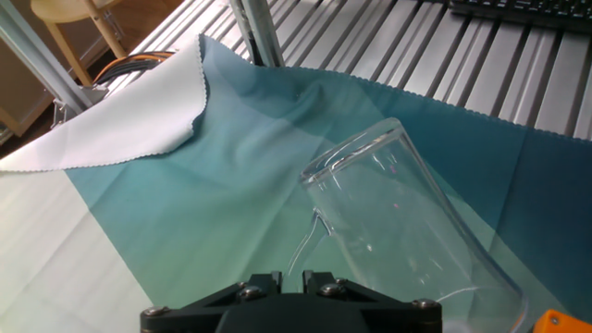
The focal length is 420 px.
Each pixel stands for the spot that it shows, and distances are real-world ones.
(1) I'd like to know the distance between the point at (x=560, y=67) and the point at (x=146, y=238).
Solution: Around 0.545 m.
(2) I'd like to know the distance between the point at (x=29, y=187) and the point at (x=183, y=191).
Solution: Around 0.234 m.
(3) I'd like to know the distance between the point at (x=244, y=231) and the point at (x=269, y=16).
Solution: Around 0.254 m.
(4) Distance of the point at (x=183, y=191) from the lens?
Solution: Around 0.519 m.
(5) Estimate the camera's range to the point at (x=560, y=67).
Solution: Around 0.523 m.
